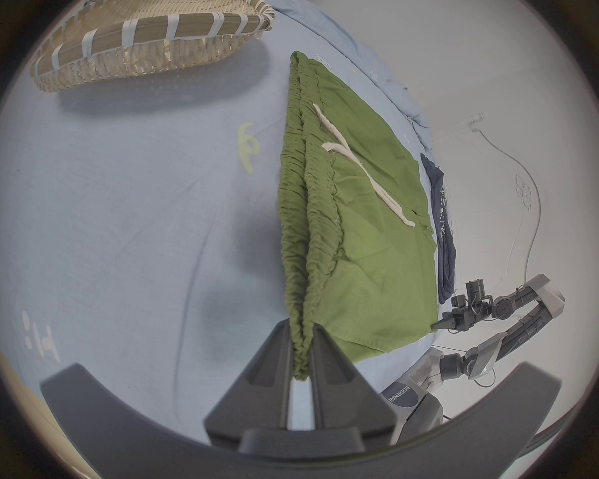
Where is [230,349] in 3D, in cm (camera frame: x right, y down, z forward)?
(-4.8, 7.6, 9.3)

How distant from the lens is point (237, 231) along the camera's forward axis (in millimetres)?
110

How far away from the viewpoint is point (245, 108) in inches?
4.86

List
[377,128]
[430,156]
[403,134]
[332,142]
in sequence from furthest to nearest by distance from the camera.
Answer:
[430,156], [403,134], [377,128], [332,142]

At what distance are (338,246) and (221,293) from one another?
0.275 feet

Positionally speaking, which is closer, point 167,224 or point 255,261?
point 167,224

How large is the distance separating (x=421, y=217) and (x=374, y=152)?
0.198 m

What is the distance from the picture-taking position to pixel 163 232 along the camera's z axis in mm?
82

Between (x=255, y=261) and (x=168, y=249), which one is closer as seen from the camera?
(x=168, y=249)

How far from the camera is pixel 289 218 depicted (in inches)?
4.08

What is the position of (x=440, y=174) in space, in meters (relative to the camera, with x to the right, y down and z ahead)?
(0.618, -0.286, 0.545)

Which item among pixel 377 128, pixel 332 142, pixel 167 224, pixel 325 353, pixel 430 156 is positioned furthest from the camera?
pixel 430 156

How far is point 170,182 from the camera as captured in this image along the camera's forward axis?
0.086 metres

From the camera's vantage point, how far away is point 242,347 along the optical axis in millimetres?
98

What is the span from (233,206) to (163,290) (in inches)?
2.87

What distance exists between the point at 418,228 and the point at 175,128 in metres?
0.382

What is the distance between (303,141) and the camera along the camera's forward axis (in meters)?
0.126

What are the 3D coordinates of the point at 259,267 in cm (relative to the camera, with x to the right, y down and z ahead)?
(-3.0, 2.1, 11.6)

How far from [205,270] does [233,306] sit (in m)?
0.031

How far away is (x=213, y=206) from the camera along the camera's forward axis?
10.2cm

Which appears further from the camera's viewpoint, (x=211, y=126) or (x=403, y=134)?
(x=403, y=134)

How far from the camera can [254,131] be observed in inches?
5.00
